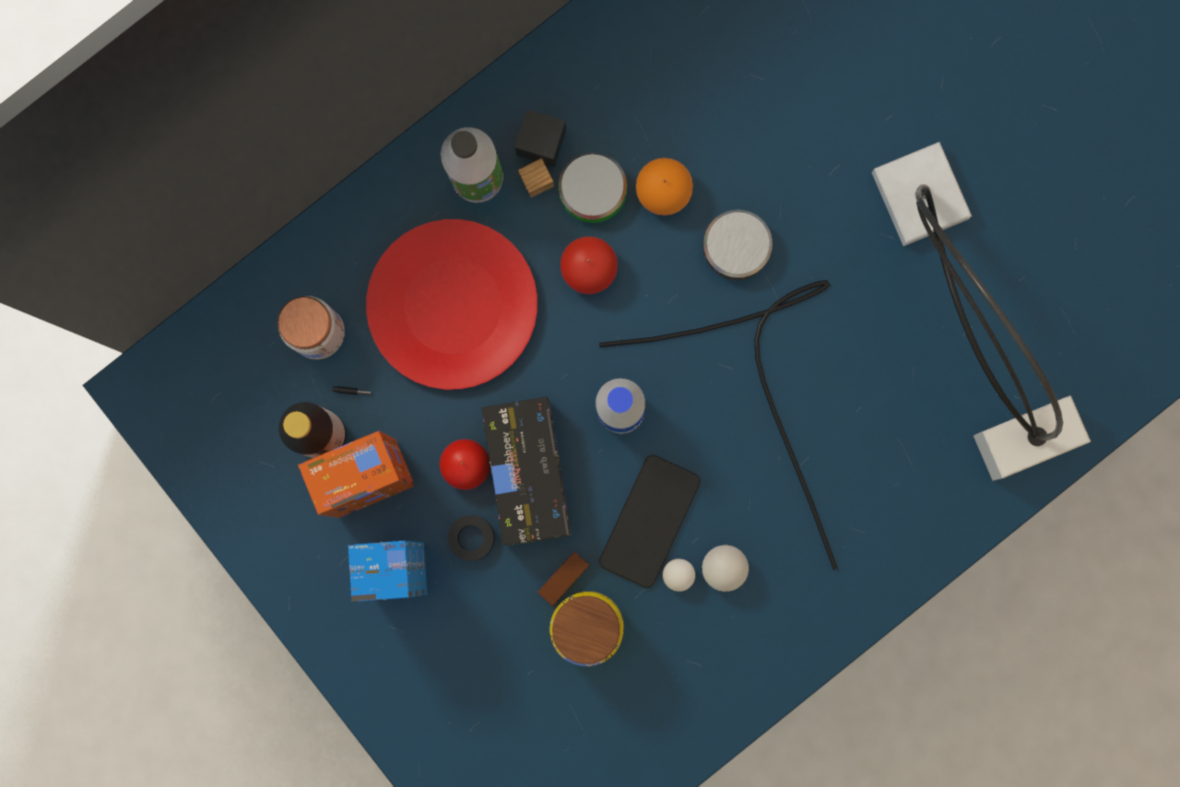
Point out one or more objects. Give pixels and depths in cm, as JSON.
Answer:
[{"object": "cube", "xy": [536, 178], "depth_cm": 250.5}, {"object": "block", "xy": [563, 578], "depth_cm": 247.7}]

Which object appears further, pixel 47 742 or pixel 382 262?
pixel 47 742

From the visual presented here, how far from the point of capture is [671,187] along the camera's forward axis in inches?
97.20

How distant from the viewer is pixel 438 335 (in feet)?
8.268

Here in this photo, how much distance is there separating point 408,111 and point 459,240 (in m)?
0.572

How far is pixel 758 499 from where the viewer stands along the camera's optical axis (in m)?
2.498

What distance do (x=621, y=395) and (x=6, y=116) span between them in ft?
2.487

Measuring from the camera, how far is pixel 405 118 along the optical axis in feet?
10.004

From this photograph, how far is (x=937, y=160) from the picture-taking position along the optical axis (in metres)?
2.499

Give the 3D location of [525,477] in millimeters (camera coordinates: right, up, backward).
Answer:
(-79, -102, -2435)

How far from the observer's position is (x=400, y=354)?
2.509 metres

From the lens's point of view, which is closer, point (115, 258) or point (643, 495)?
point (643, 495)

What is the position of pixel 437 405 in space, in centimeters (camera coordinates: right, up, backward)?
(-19.1, -1.6, -251.7)

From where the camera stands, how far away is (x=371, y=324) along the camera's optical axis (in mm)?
2508

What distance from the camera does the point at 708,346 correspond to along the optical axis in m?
2.516

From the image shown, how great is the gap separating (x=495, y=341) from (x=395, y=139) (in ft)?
0.947

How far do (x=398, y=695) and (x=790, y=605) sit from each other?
497mm
